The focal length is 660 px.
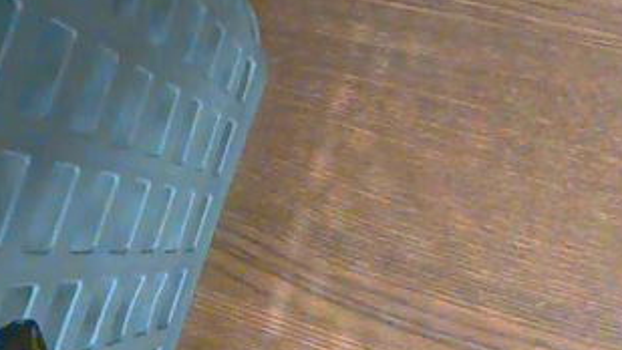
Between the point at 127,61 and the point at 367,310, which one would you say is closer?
the point at 127,61

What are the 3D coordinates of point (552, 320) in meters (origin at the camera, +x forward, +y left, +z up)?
(0.306, -0.115, -0.069)

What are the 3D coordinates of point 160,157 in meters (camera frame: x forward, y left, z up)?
(0.258, 0.057, 0.007)

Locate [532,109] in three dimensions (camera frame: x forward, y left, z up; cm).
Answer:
(32.3, -11.3, 3.3)

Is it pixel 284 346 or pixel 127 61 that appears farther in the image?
pixel 284 346

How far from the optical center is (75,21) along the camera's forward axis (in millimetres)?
187

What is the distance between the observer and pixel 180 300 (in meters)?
0.340

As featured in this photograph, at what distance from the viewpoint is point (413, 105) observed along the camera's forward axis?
34.3 cm

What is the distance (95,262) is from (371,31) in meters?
0.197

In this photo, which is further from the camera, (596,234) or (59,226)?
(596,234)

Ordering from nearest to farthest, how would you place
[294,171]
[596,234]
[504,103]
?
[596,234]
[504,103]
[294,171]

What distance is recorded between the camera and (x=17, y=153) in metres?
0.181

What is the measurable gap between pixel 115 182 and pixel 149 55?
0.045 metres

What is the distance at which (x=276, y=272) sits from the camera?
0.353m

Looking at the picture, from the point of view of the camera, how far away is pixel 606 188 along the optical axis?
1.006 feet

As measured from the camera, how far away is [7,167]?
0.586 ft

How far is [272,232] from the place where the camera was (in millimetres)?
357

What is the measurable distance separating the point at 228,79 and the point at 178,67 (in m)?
0.055

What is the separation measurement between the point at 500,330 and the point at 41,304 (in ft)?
0.669

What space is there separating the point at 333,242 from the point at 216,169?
7.1 cm

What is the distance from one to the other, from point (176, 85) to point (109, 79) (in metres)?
0.046

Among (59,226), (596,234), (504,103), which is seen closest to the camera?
(59,226)

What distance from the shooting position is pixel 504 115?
327 millimetres
